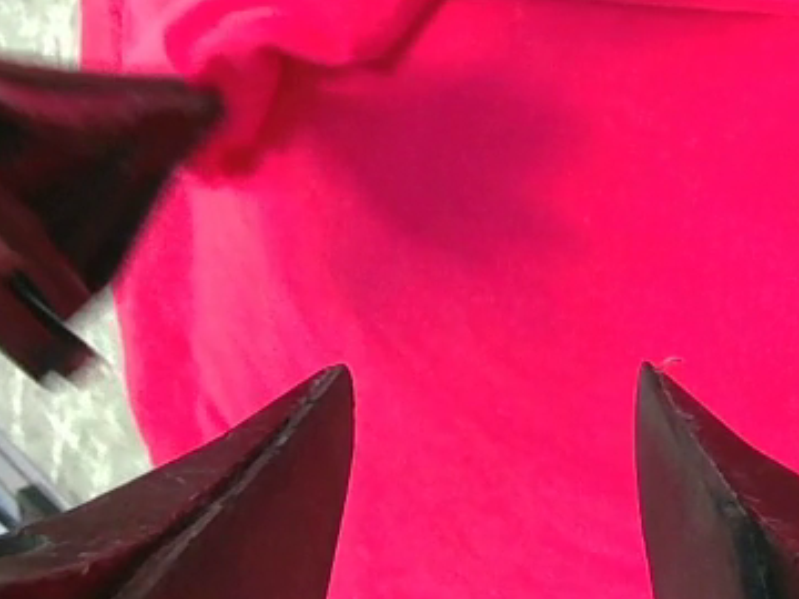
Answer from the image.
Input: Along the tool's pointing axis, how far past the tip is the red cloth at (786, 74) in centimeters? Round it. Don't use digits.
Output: Seven centimetres.
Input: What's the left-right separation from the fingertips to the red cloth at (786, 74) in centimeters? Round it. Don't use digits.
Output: Six centimetres right.
